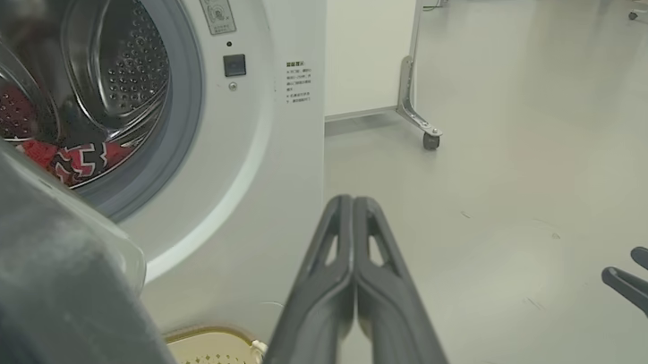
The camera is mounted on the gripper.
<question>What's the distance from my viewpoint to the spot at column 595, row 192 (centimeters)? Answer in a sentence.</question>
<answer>Seen from the camera, the spot at column 595, row 192 lies at a depth of 108.1 cm.</answer>
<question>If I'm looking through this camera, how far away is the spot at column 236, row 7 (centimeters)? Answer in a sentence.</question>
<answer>The depth of the spot at column 236, row 7 is 37.6 cm.</answer>
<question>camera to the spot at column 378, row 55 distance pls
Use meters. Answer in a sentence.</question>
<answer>Relative to the camera, the spot at column 378, row 55 sits at a depth of 1.153 m.</answer>
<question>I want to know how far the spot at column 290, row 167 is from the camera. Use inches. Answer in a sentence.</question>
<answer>The z-distance from the camera to the spot at column 290, row 167 is 18.8 in.</answer>
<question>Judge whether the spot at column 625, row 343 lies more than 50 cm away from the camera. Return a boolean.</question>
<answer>true</answer>
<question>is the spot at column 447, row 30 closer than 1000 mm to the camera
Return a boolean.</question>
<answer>false</answer>
